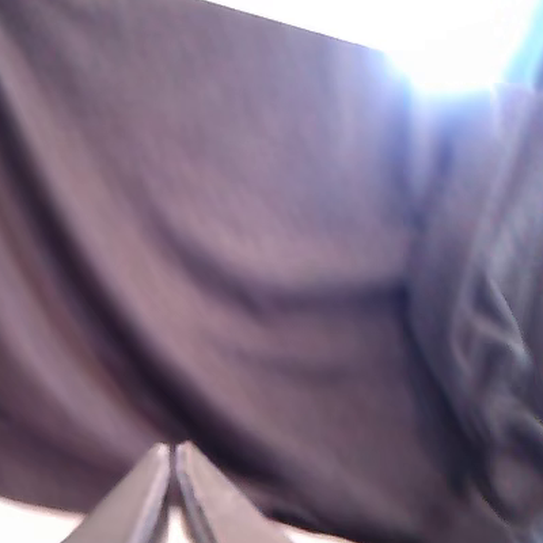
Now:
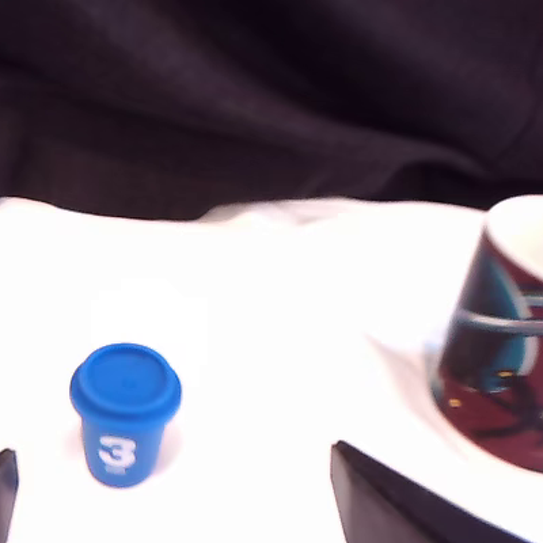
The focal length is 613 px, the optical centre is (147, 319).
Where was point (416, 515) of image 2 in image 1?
on the gripper
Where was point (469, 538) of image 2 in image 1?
on the gripper
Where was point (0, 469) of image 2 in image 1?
on the gripper
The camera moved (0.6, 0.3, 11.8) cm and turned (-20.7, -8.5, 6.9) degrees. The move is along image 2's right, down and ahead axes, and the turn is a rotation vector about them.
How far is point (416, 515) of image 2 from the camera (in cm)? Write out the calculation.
Same point in image 1: it moves with the camera, so can't triangulate
Depth ≈ 9.6 cm
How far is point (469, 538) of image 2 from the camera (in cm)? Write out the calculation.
Same point in image 1: it moves with the camera, so can't triangulate
Depth ≈ 8.9 cm
